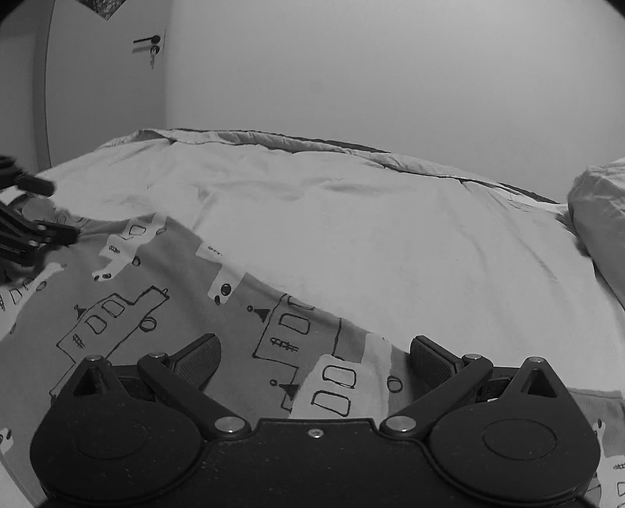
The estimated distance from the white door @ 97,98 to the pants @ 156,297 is 1.714 m.
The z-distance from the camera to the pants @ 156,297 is 0.155 m.
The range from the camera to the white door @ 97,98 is 1.050 m.
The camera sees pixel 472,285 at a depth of 0.208 m.
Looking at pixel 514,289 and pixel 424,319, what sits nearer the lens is pixel 424,319.
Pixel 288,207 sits 0.280 m from the camera.
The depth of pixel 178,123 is 1.357 m.
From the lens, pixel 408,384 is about 0.128 m away.
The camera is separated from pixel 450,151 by 1.219 m.
